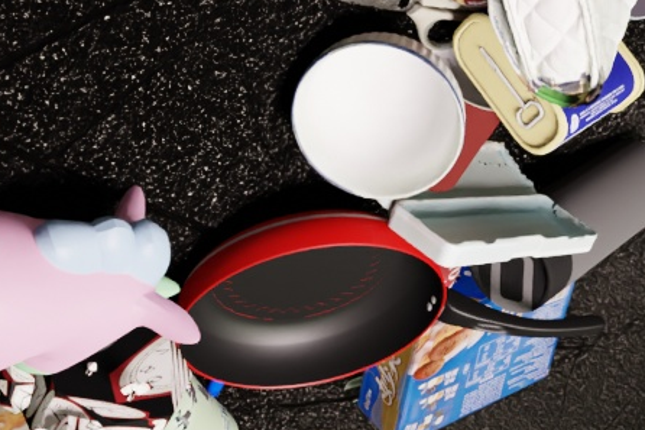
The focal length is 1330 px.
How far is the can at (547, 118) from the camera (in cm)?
95.2
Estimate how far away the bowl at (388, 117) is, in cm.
90.9
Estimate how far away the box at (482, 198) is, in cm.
104.0
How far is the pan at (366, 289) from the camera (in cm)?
105.3
